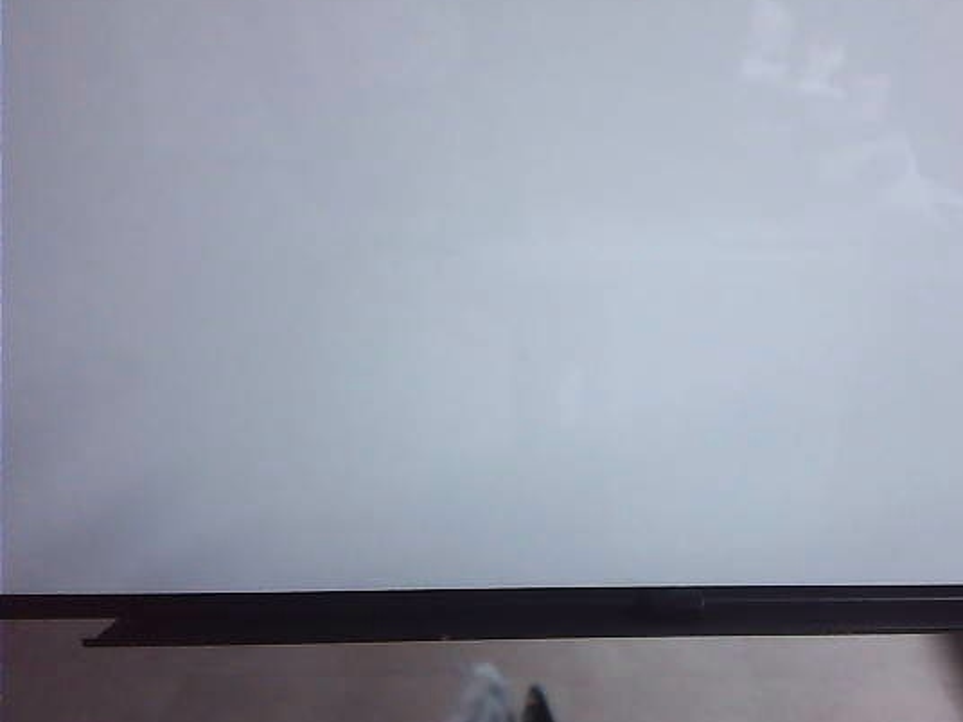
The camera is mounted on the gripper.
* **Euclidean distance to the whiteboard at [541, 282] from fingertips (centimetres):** 31
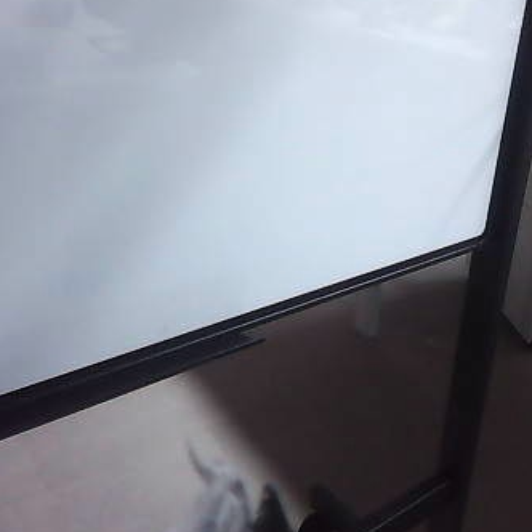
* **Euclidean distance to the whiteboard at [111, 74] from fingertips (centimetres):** 39
